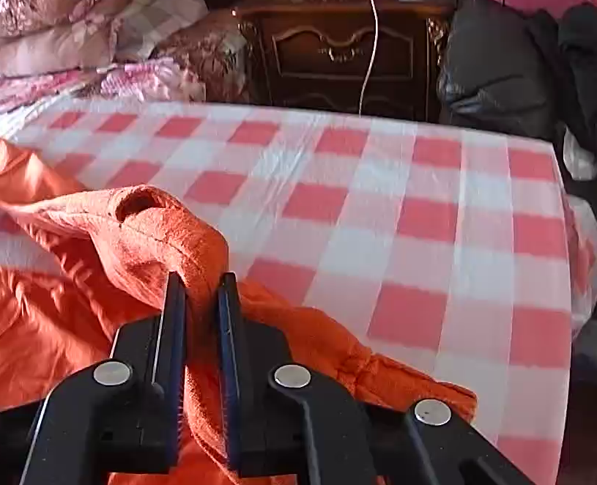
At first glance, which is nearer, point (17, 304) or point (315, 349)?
point (315, 349)

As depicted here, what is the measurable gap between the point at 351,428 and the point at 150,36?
144.3 cm

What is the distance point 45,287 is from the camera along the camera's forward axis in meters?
0.385

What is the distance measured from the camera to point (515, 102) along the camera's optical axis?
62.9 cm

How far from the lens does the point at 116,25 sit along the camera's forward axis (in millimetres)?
1210

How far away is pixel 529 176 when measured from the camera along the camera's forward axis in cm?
46.4

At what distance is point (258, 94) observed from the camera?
50.04 inches

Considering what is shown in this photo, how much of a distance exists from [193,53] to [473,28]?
30.65 inches

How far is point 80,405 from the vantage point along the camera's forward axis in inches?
2.75

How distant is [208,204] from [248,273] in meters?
0.116

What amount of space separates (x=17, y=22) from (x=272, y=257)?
4.081 ft

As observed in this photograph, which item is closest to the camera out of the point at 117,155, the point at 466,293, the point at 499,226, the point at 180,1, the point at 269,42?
the point at 466,293

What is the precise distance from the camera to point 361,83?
114.6 cm

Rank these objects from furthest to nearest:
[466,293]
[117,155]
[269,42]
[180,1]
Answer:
[180,1] > [269,42] > [117,155] > [466,293]

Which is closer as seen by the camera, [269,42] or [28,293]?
[28,293]

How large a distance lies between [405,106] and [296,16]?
0.373 meters

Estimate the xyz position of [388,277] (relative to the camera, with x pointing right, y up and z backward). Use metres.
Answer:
(0.080, -0.031, -0.394)

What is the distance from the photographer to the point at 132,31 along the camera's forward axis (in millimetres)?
1231

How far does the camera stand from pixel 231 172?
1.718ft

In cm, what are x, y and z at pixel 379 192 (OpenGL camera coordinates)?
(8.7, 5.1, -47.5)

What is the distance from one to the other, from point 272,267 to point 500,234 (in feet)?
0.735

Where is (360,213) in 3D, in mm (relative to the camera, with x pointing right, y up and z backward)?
(62, 28, -454)

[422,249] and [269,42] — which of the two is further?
[269,42]
